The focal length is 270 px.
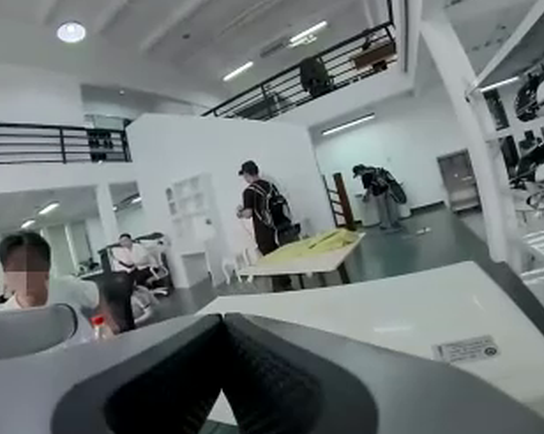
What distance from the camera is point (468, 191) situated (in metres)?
4.214

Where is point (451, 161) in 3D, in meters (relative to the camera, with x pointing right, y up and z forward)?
(3.176, 0.884, 4.275)

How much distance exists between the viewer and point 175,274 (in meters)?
4.151

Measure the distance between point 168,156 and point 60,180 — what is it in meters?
2.005

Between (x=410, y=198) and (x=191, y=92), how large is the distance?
538.7 centimetres

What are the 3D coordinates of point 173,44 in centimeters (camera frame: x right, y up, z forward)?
(-212.7, 388.7, 493.8)

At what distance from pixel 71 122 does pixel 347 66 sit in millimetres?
5351

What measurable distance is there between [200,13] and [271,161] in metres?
3.611

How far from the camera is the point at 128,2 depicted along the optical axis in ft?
11.287

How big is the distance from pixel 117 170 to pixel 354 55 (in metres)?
5.023

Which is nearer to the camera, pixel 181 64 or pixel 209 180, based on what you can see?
pixel 209 180

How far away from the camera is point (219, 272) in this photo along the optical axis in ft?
13.344

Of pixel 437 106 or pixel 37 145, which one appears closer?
pixel 37 145

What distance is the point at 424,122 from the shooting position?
4323 millimetres

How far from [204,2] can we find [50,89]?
11.398 feet

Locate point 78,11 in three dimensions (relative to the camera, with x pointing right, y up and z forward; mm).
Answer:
(-3432, 3729, 3152)

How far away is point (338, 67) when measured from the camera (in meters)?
4.475

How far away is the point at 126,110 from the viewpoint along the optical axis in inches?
198.50

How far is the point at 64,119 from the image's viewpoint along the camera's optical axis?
12.589 feet

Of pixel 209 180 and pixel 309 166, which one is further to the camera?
pixel 209 180

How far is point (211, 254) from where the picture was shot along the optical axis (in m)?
4.077
